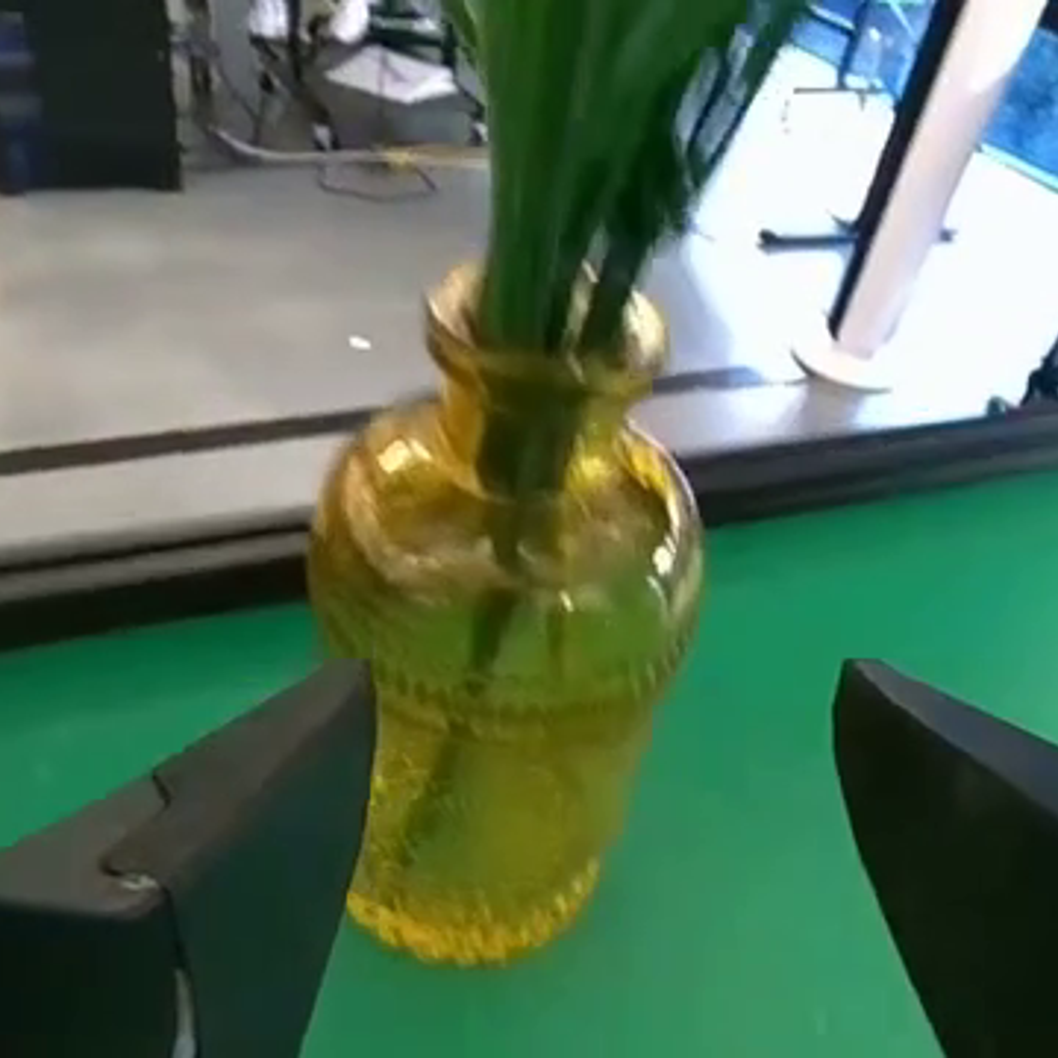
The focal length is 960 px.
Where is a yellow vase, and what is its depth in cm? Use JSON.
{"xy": [506, 524], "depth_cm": 13.9}
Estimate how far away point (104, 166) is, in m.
2.31
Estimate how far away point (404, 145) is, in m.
2.74
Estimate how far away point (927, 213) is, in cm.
205.5
